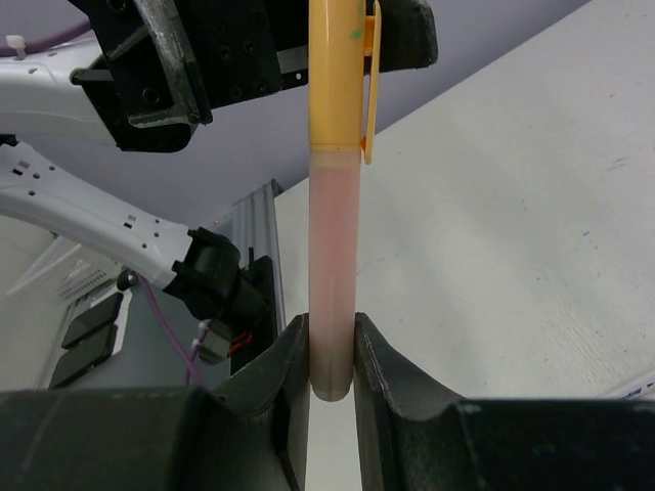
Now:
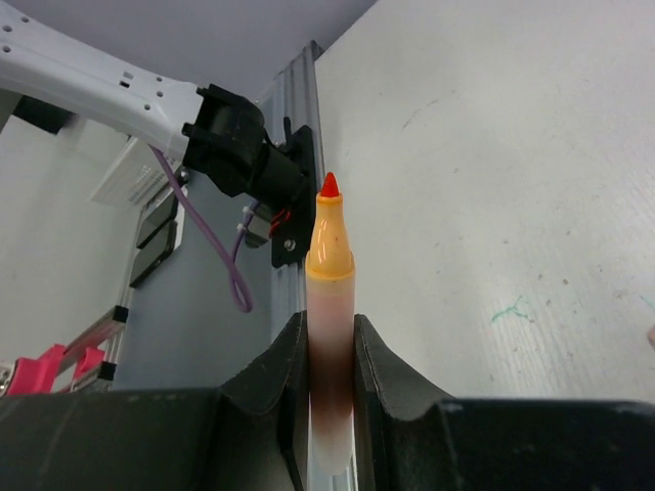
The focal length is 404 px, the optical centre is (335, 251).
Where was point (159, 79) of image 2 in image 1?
[157, 221]
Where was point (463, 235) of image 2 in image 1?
hidden
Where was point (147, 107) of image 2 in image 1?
[145, 246]
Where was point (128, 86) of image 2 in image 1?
[131, 227]
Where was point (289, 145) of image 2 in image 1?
[251, 273]
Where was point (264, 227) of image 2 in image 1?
[223, 346]
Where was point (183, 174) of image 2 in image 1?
[130, 278]
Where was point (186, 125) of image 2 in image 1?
[176, 262]
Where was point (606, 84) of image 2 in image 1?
[505, 274]
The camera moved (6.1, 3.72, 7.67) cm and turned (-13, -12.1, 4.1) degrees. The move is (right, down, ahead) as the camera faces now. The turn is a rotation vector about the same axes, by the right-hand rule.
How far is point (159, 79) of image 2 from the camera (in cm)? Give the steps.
Same point in image 1: (157, 221)
Lens distortion: small
Without the rotation = (157, 221) rotated by (13, 12.1, -4.1) degrees = (242, 140)
Shift in x = 242 − 159 = 83 px
Pixels from centre = 242 − 335 = -93 px
Depth = (focal length × move right − pixels from centre × move ahead) ÷ shift = (404 × 6.1 − (-93) × 7.67) ÷ 83 = (2464.4 − (-713.31)) ÷ 83 = 3177.71 ÷ 83 = 38.3 cm
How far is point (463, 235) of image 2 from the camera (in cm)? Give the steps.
Same point in image 1: hidden, so can't triangulate
Depth by eye ≈ 31.4 cm
